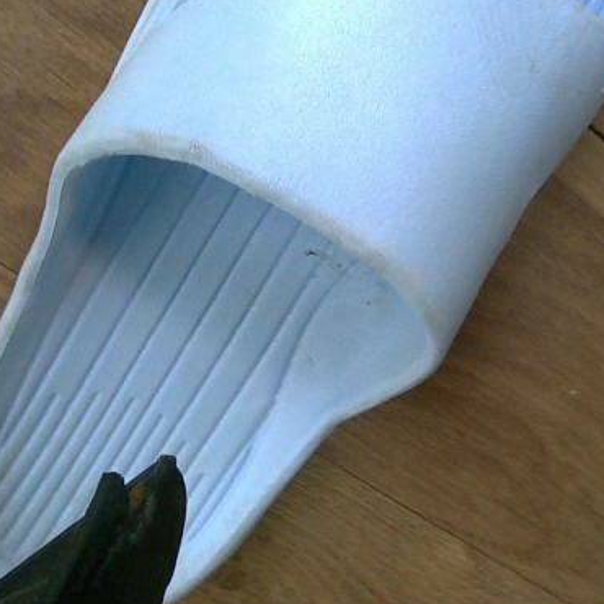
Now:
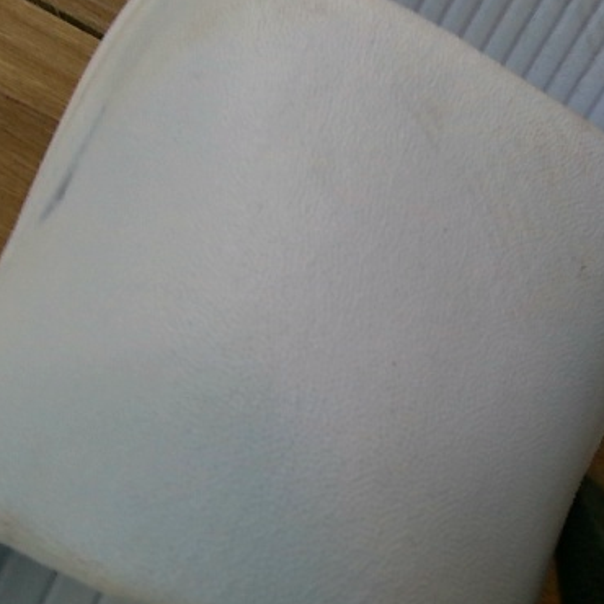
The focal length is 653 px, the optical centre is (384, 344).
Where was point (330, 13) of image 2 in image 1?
out of view
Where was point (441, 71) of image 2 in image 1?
out of view
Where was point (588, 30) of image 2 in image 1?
out of view
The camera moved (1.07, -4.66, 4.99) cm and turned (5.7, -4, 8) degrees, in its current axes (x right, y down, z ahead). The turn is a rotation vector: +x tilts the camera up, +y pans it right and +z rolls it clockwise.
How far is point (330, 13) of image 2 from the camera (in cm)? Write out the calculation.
Match in image 1: out of view, so can't triangulate
Depth by eye ≈ 7.0 cm
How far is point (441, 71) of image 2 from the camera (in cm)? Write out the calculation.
Match in image 1: out of view, so can't triangulate
Depth by eye ≈ 7.0 cm
